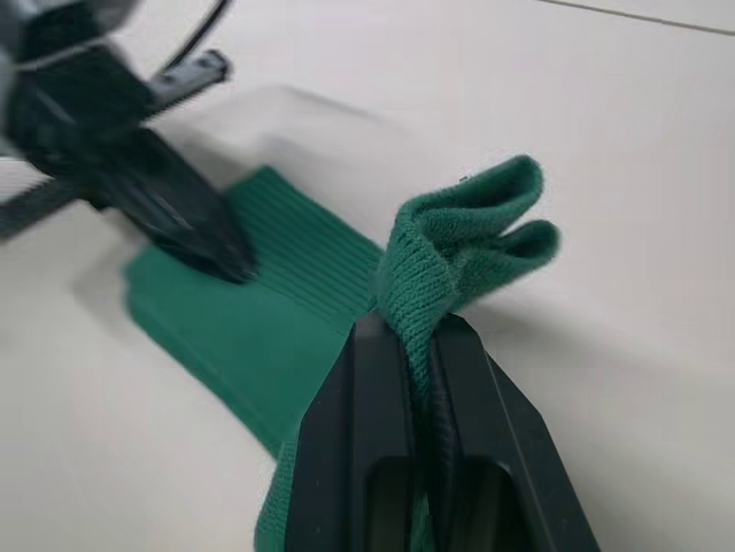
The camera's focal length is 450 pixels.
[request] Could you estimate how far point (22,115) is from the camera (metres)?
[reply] 0.163 meters
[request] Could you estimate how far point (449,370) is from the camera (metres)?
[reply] 0.068 meters
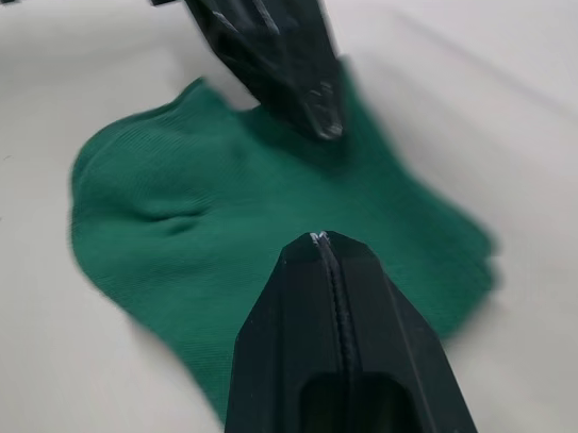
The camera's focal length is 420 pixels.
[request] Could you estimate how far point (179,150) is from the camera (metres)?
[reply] 0.126 meters
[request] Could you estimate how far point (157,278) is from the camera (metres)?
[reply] 0.108 meters
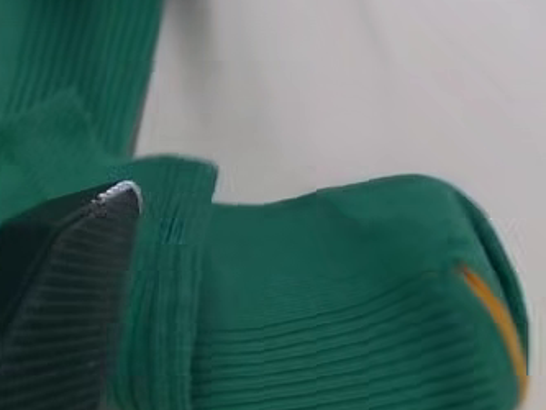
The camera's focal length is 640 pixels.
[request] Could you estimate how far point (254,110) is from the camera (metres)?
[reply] 0.201 meters
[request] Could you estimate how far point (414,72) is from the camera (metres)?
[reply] 0.236 meters
